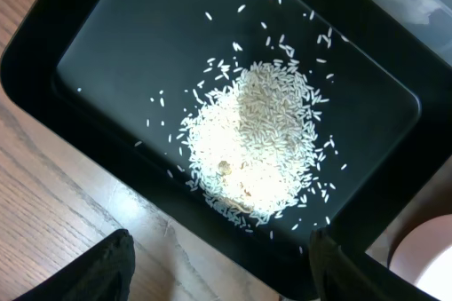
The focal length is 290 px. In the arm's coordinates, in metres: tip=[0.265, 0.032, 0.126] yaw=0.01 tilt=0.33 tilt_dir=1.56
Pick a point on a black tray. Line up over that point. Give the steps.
Black tray: at (125, 51)
Spot straight below the gripper: (217, 164)
Offset right in the picture ≈ -0.070 m
Offset up in the picture ≈ 0.087 m
Picture right, in the arm's axes = (cos(yaw), sin(yaw)) = (cos(0.01), sin(0.01)) = (1.000, 0.010)
Picture up, in the arm's axes = (-sin(yaw), cos(yaw)) = (-0.010, 1.000)
Move = offset right × picture right + offset up × picture up = -0.070 × (1.000, 0.010) + 0.087 × (-0.010, 1.000) = (-0.071, 0.086) m
New position = tip + move = (0.265, 0.032) + (-0.071, 0.086) = (0.194, 0.118) m
Length of the move = √((-0.071)² + 0.086²) = 0.112 m
Lined up before the move (within 0.02 m)? 0.112 ≥ 0.02, so no
